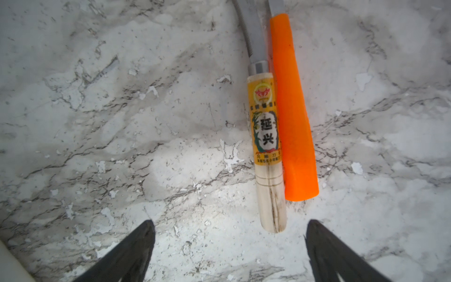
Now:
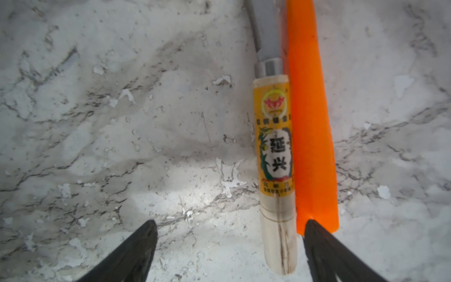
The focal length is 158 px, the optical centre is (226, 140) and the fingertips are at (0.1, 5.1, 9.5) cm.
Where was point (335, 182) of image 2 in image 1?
[314, 156]
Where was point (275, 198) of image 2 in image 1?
[266, 166]
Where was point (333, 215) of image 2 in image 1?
[313, 182]
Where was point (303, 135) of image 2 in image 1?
[286, 118]
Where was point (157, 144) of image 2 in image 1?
[174, 128]
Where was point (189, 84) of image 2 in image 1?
[199, 81]
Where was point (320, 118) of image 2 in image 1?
[298, 105]
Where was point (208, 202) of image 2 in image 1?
[213, 177]
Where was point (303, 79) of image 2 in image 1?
[284, 76]
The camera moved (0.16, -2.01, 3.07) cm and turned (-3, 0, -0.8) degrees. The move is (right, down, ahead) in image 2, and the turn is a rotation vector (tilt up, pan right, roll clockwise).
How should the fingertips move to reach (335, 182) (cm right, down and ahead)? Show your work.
In image 1: (314, 156)
Lens distortion: small
Corrected for the turn = (314, 156) rotated by (3, 0, 0.8) degrees = (313, 149)
Shift in y = 149 − 182 = -33 px
Pixels from centre = 149 − 140 = 9 px
Depth = (focal length × move down − pixels from centre × move ahead) / shift = (158 × (-2.01) − 9 × 3.07) / (-33) = (-317.58 − 27.63) / (-33) = -345.21 / (-33) = 10.5 cm
Right of the camera ≈ 7.3 cm
Down from the camera ≈ 2.6 cm
Offset = (right, down, depth) − fingertips = (7.3, 2.6, 10.5) − (0.1, 5.1, 9.5) = (7.2, -2.5, 1.0) cm
If I closed now, would that point be between the fingertips? no
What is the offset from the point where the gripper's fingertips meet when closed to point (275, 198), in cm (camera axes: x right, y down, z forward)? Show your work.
In image 1: (266, 166)
Lens distortion: small
Corrected for the turn = (266, 166) rotated by (3, 0, 0.8) degrees = (265, 158)
Shift in y = 158 − 198 = -40 px
Pixels from centre = 158 − 140 = 18 px
Depth = (focal length × move down − pixels from centre × move ahead) / shift = (158 × (-2.01) − 18 × 3.07) / (-40) = (-317.58 − 55.26) / (-40) = -372.84 / (-40) = 9.3 cm
Right of the camera ≈ 2.9 cm
Down from the camera ≈ 3.2 cm
Offset = (right, down, depth) − fingertips = (2.9, 3.2, 9.3) − (0.1, 5.1, 9.5) = (2.8, -1.9, -0.2) cm
If I closed now, would that point be between the fingertips? maybe
